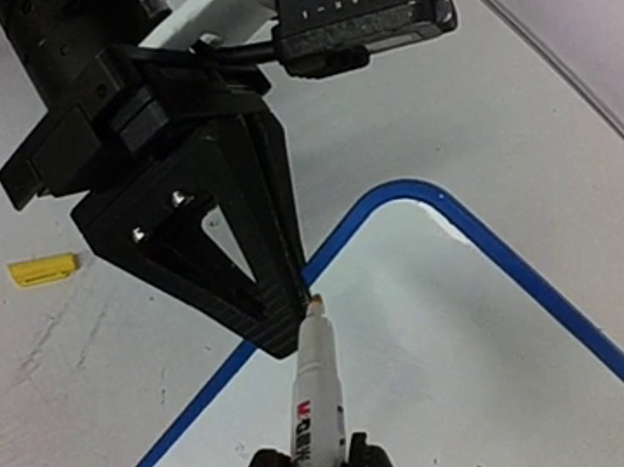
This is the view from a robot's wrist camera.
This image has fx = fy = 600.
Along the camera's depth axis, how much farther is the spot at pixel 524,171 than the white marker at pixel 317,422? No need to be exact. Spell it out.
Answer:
Fourteen inches
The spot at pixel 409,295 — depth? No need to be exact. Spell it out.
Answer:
Seven inches
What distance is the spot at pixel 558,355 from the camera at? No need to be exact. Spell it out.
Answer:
Six inches
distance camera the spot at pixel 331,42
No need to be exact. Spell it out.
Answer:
Six inches
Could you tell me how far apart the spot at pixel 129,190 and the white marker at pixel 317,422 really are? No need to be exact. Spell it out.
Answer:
Four inches
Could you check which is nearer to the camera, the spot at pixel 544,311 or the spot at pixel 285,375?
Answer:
The spot at pixel 544,311
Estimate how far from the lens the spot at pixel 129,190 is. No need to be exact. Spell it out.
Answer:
Seven inches
